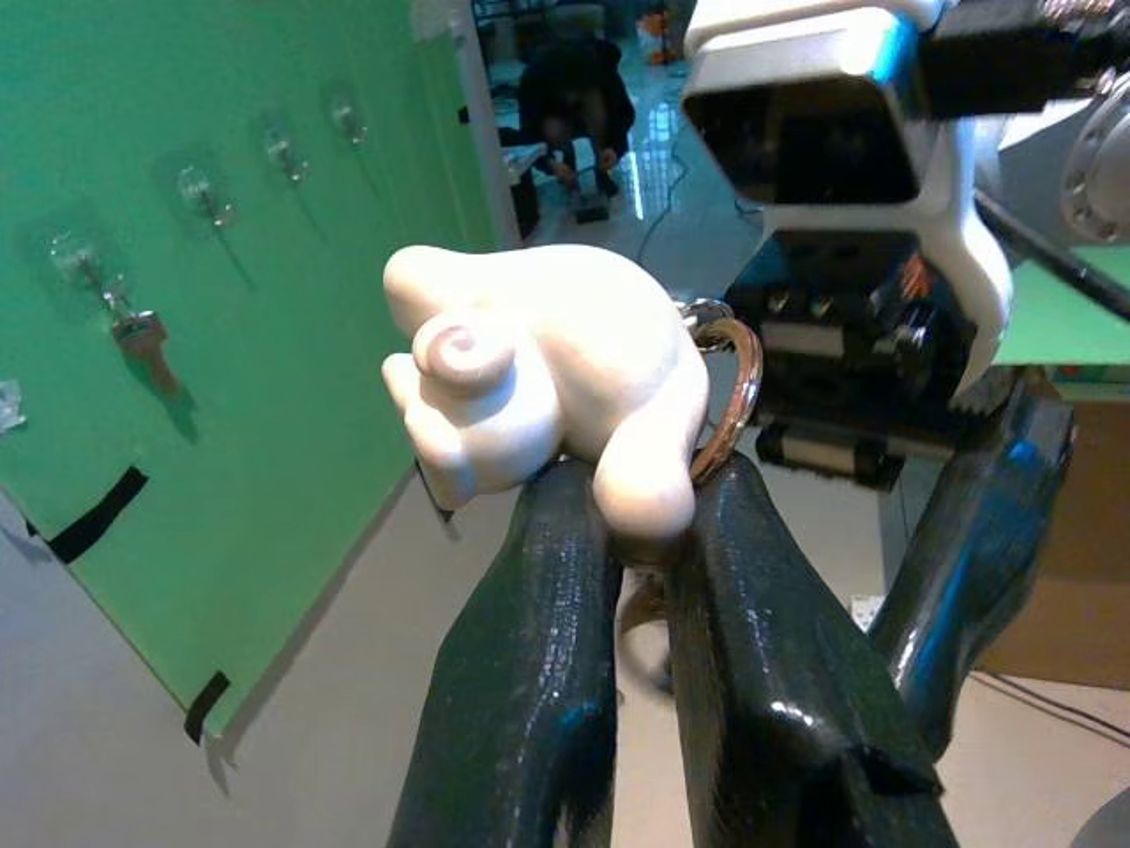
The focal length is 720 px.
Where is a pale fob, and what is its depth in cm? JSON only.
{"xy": [551, 352], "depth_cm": 9.1}
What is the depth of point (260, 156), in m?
0.488
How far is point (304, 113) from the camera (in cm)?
53.0
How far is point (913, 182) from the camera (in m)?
0.133
